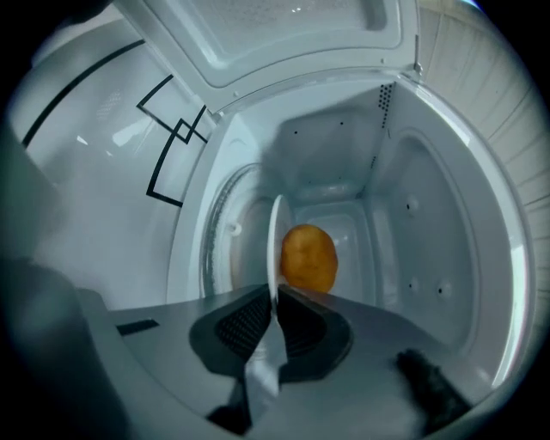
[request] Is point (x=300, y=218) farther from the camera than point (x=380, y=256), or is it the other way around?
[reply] point (x=300, y=218)
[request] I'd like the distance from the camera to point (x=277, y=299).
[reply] around 10.0 cm
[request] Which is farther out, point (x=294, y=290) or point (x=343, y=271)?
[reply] point (x=343, y=271)
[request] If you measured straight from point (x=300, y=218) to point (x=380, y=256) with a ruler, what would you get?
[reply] around 19.9 cm
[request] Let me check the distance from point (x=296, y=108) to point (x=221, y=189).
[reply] around 12.1 cm
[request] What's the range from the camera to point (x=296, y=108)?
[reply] around 11.8 cm
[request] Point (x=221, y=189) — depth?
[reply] around 10.0 cm
